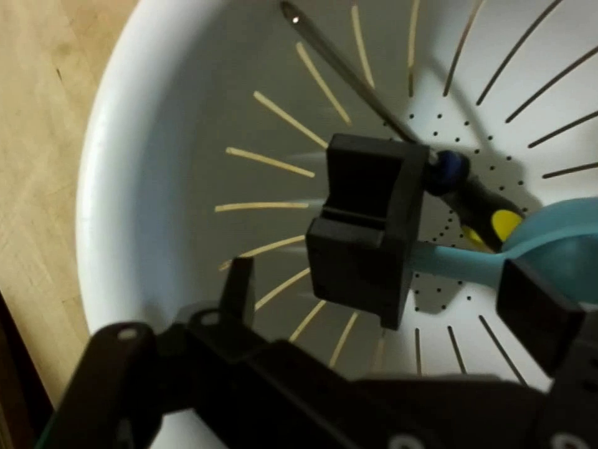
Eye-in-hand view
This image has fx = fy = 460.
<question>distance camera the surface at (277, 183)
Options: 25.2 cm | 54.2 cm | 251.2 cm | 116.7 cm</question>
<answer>25.2 cm</answer>
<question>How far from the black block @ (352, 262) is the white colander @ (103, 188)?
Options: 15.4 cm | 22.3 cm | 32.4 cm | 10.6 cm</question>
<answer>10.6 cm</answer>
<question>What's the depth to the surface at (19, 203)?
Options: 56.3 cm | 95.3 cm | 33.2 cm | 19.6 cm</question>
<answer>33.2 cm</answer>
